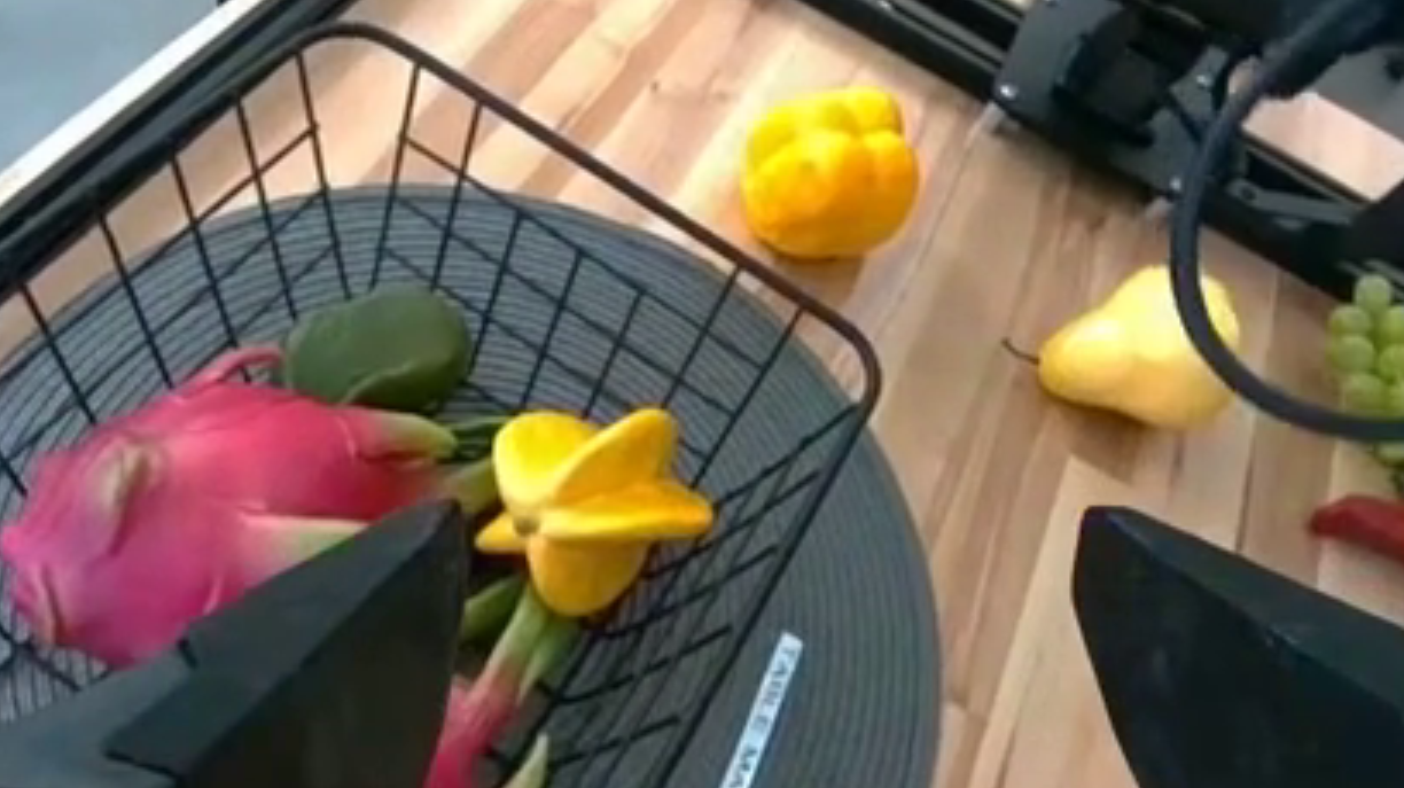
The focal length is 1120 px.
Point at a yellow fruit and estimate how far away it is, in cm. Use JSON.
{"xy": [834, 177], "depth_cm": 49.3}
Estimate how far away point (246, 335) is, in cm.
44.0
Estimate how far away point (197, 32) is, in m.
0.520
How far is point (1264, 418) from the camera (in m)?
0.571
